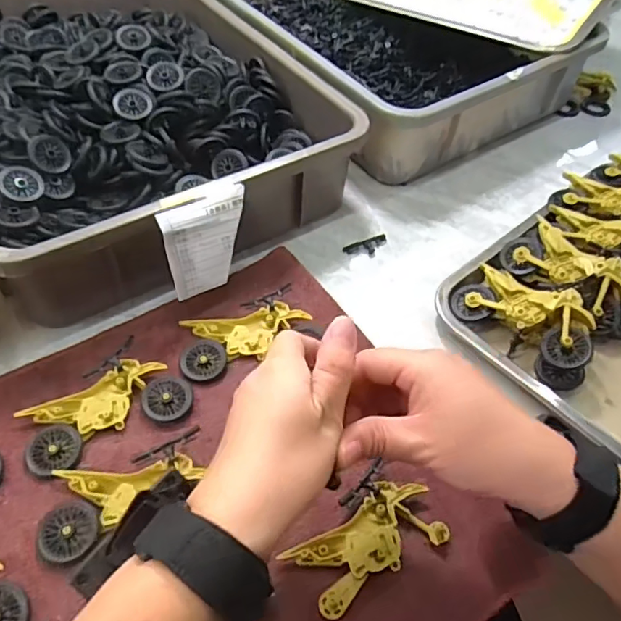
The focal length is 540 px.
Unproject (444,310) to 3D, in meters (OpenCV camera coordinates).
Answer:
(0.117, 0.000, 0.472)

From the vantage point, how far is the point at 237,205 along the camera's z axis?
17.66 inches

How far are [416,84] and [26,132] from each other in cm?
46.1

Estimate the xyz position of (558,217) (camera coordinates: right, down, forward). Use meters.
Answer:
(0.248, -0.093, 0.542)

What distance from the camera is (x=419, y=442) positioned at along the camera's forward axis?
0.269 metres

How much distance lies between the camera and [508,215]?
585 mm

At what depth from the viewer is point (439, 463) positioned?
26.6cm

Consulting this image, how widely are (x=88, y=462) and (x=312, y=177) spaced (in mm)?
305

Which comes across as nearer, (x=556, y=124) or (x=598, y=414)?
(x=598, y=414)

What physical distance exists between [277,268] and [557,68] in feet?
1.328

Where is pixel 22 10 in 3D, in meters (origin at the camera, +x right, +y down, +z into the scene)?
(-0.376, -0.391, 0.715)

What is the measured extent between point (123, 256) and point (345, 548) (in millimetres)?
278

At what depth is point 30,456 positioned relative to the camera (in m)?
0.378

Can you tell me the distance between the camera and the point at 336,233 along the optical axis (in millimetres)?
554

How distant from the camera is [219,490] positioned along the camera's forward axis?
23.4 centimetres

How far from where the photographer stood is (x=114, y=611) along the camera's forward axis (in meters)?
0.207

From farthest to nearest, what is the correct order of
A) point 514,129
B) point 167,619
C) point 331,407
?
1. point 514,129
2. point 331,407
3. point 167,619

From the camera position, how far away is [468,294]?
1.552ft

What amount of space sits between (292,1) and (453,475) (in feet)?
2.744

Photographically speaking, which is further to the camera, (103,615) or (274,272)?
(274,272)

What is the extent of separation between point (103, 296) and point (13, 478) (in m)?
0.159

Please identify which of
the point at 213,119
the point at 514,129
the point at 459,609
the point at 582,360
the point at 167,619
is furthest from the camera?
the point at 514,129

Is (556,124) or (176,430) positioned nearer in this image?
(176,430)
